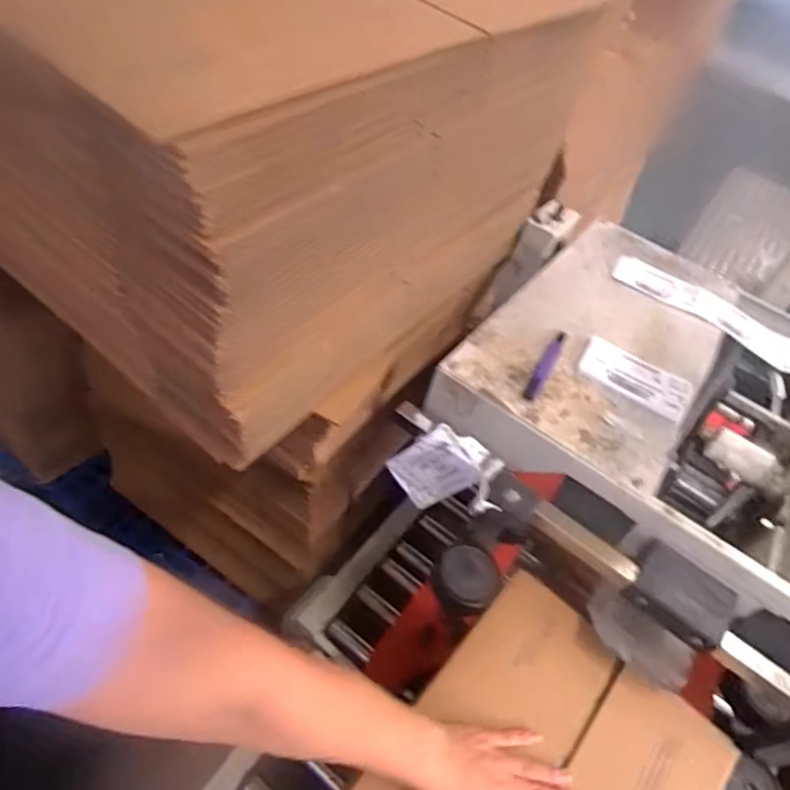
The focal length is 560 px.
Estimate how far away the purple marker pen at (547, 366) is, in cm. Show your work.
Edge pixels: (564, 332), (525, 400)
True size across the line of sight ≈ 9.6 cm
Size in the image = sqrt((564 - 525)^2 + (400 - 332)^2) = 78 px
Distance from the camera = focal length * true size / size in the image = 560 * 9.6 / 78 = 68.9 cm
